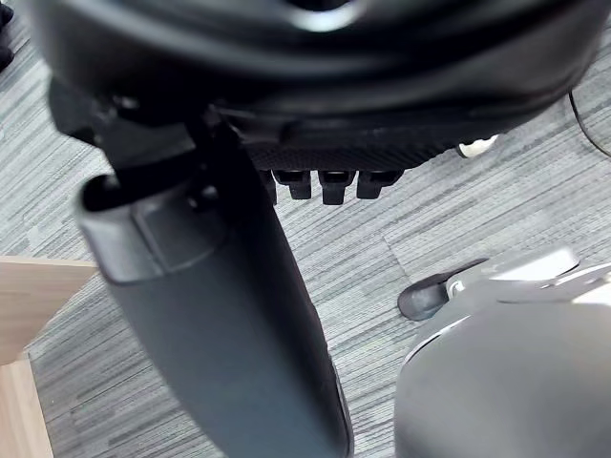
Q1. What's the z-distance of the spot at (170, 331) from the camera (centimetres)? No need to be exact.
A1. ~5 centimetres.

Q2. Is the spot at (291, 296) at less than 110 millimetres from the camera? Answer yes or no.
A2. Yes.

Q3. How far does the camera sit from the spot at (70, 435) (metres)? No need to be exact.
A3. ~0.76 metres.

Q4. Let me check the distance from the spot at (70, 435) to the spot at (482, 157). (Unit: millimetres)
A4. ~1214 millimetres.

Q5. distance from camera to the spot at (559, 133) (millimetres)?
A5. ~507 millimetres.

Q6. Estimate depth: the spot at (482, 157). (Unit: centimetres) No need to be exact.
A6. ~54 centimetres.

